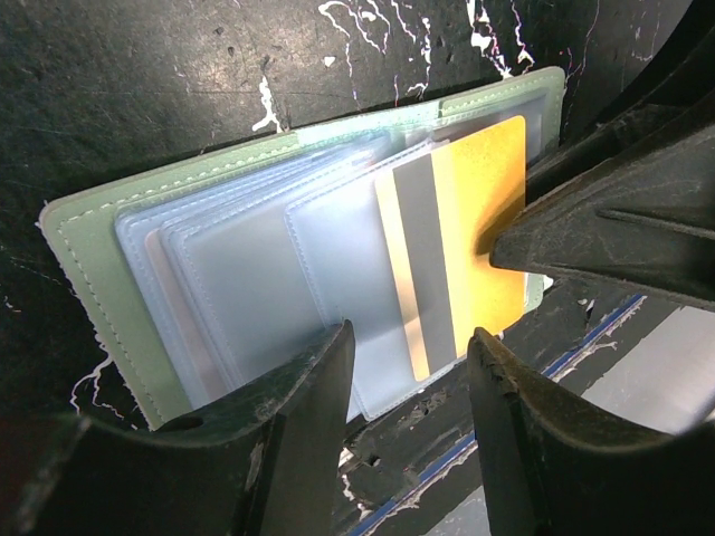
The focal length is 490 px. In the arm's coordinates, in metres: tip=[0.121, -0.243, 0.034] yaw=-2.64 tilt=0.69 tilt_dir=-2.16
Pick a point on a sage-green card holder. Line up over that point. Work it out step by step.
Sage-green card holder: pixel (77, 218)
Spot straight below the gripper: (388, 315)
Error right in the image ≈ -0.069 m
Error up in the image ≈ 0.054 m
Image right, in the arm's axes = (cos(yaw), sin(yaw)) = (cos(-2.64), sin(-2.64)) = (-0.877, -0.481)
Image up, in the arm's axes = (-sin(yaw), cos(yaw)) = (0.481, -0.877)
Move = error right × image right + error up × image up = -0.069 × (-0.877, -0.481) + 0.054 × (0.481, -0.877) = (0.086, -0.014) m
New position = tip + move = (0.121, -0.243) + (0.086, -0.014) = (0.207, -0.257) m
Length of the move = √(0.086² + (-0.014)²) = 0.087 m
Lined up already (within 0.02 m)? 0.087 ≥ 0.02, so no
